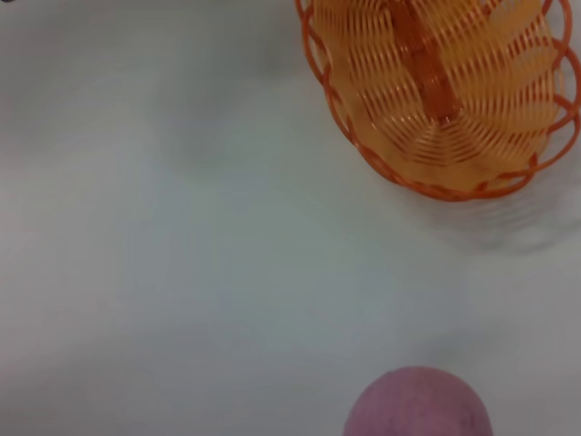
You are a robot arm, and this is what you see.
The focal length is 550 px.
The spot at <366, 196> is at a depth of 29.3 centimetres.
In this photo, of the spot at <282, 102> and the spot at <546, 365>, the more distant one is the spot at <282, 102>.
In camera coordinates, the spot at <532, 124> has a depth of 26.5 centimetres.
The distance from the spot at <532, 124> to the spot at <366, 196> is 8.6 centimetres.
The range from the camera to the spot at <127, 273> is 29.3 centimetres.
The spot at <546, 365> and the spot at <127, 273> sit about 21.5 centimetres from each other.
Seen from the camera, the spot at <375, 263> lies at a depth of 28.4 centimetres.
